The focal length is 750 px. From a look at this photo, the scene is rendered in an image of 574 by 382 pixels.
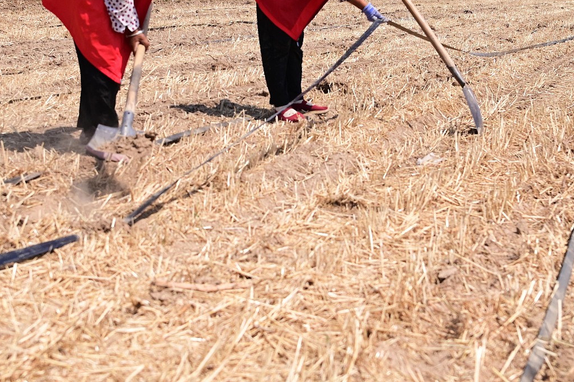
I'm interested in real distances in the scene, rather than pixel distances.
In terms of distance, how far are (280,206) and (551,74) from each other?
220 inches

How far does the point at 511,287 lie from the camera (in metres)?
3.03

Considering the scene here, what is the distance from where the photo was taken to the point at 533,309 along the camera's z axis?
2.90m

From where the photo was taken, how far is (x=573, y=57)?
995 cm

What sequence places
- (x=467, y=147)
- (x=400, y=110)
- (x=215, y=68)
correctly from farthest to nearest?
(x=215, y=68), (x=400, y=110), (x=467, y=147)

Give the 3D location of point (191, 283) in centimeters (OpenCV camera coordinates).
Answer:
(-37, 35, 293)

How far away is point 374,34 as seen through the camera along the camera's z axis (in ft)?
37.4

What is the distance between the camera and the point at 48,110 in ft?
18.2

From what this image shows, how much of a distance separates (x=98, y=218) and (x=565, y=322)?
80.6 inches

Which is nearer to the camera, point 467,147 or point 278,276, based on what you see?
point 278,276

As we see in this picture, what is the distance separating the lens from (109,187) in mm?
3903

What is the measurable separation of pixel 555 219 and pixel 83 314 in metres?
2.34

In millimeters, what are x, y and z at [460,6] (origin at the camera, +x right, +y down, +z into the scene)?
(4726, -5023, 20274)

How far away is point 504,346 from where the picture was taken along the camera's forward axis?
2654mm

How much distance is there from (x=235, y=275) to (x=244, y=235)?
1.42 feet

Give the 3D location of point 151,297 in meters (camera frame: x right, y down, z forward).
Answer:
(-0.50, 0.39, 2.80)

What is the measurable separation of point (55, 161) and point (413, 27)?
10.3 metres

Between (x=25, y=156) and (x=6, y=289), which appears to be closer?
(x=6, y=289)

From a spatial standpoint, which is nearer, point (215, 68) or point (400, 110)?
point (400, 110)

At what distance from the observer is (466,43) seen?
11.2 meters

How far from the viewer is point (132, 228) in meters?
3.39

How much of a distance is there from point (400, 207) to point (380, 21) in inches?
80.5

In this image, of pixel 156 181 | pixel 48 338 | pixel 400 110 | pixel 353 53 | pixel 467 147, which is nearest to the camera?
pixel 48 338
